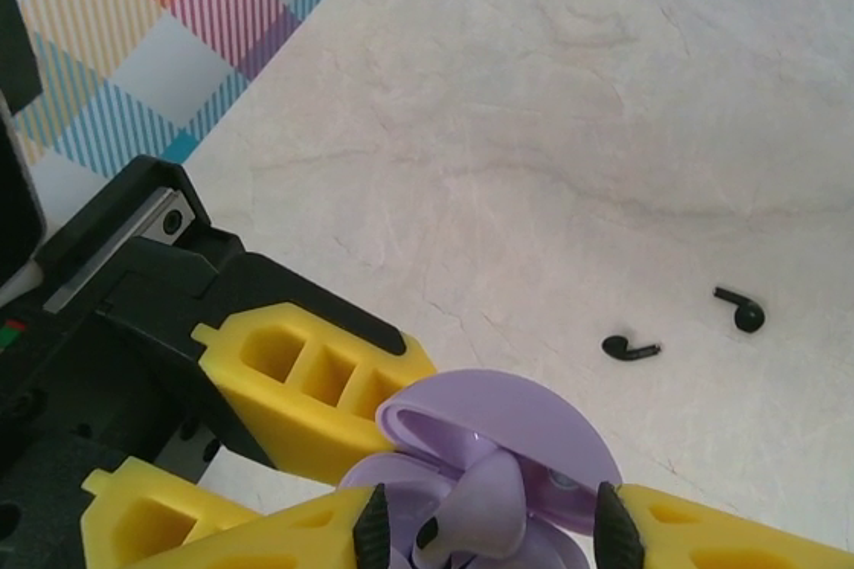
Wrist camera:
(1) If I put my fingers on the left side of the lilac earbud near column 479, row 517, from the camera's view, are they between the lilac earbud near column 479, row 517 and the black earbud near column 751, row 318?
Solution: no
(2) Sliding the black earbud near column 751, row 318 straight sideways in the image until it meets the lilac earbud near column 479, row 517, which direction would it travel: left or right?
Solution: left
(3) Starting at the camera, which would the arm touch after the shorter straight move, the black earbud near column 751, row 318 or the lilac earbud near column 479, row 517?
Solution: the lilac earbud
